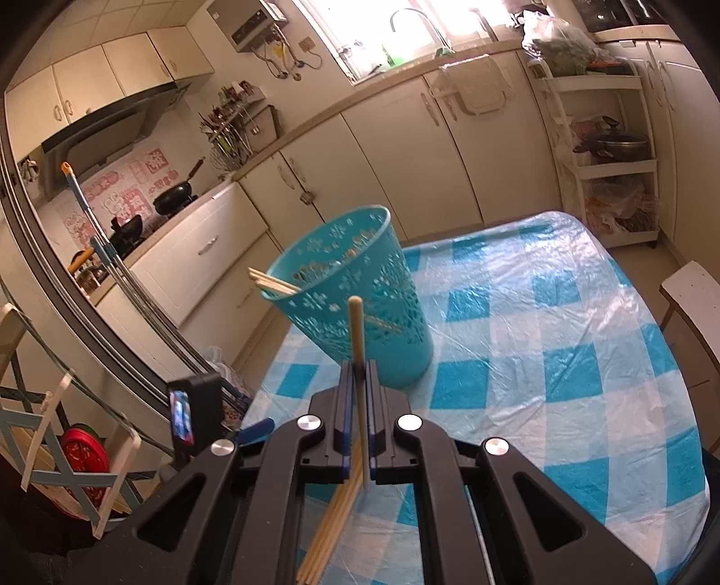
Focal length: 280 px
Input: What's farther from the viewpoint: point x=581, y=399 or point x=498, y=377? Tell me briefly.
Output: Of point x=581, y=399 and point x=498, y=377, the one with the larger depth is point x=498, y=377.
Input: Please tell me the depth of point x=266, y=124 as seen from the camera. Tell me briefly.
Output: From the lens, point x=266, y=124 is about 145.8 centimeters away.
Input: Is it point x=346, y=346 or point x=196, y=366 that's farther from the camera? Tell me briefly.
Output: Given point x=346, y=346 and point x=196, y=366, the farther one from the lens is point x=196, y=366.
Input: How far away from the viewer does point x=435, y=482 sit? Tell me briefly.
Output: The camera is separated from point x=435, y=482 by 5.5 centimeters.
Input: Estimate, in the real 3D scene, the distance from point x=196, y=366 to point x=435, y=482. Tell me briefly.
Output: Between point x=196, y=366 and point x=435, y=482, the distance is 72.2 centimeters.
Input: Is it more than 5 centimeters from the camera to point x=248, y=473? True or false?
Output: true
